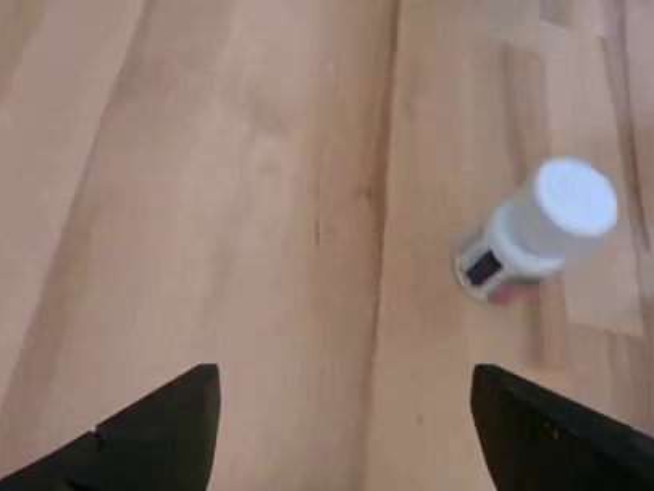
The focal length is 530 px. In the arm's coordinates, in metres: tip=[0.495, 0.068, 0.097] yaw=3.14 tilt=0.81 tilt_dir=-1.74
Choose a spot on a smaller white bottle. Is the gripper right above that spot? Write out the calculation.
Smaller white bottle: pixel (553, 223)
Where the gripper would land: (287, 452)
Error right in the image: about 0.085 m
Error up in the image: about 0.071 m
Image right, in the arm's axes = (cos(yaw), sin(yaw)) = (cos(3.14), sin(3.14)) = (-1.000, 0.002)
Image up, in the arm's axes = (-sin(yaw), cos(yaw)) = (-0.002, -1.000)
Move = error right * image right + error up * image up = 0.085 * (-1.000, 0.002) + 0.071 * (-0.002, -1.000) = (-0.085, -0.071) m
Goal = tip + move = (0.495, 0.068) + (-0.085, -0.071) = (0.410, -0.003) m
Distance to move = sqrt((-0.085)^2 + (-0.071)^2) = 0.111 m
Lined up (within 0.02 m)? 0.111 >= 0.02, so no
